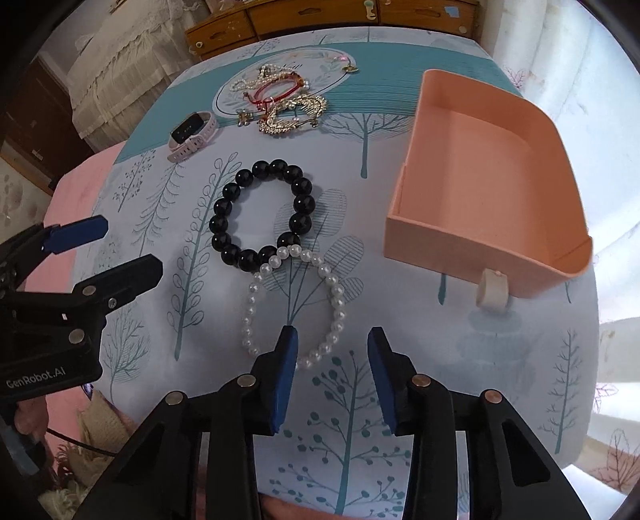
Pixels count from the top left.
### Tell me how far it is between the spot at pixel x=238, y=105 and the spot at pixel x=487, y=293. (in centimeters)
32.3 cm

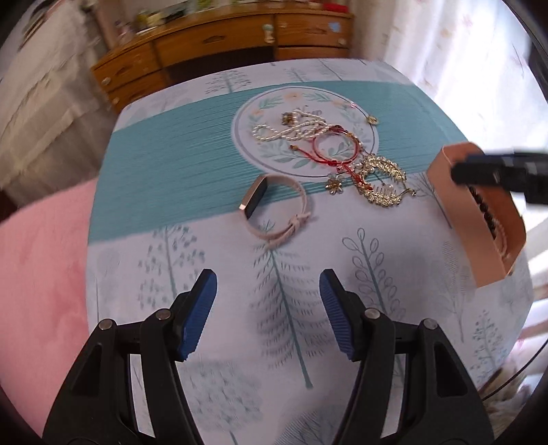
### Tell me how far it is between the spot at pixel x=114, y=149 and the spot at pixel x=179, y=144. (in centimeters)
14.4 cm

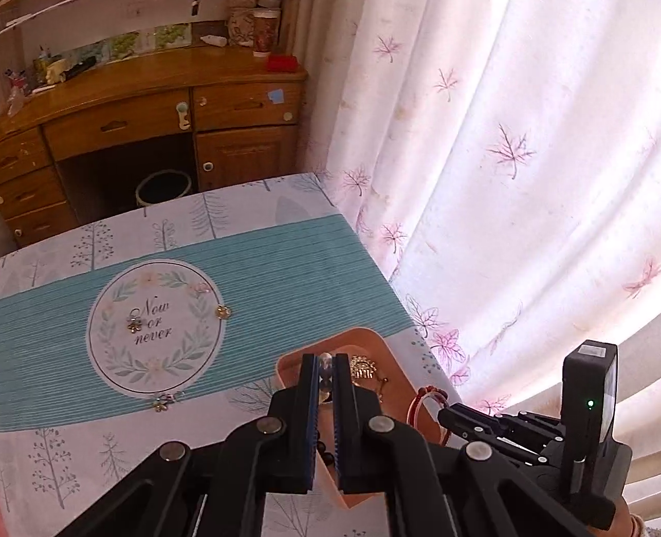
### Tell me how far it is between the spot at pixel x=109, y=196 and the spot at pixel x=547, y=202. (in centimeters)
139.4 cm

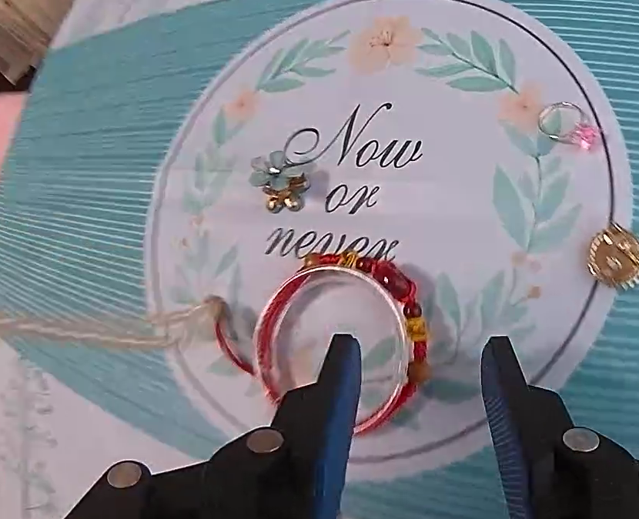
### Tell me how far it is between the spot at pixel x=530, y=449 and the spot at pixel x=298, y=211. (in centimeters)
12.7 cm

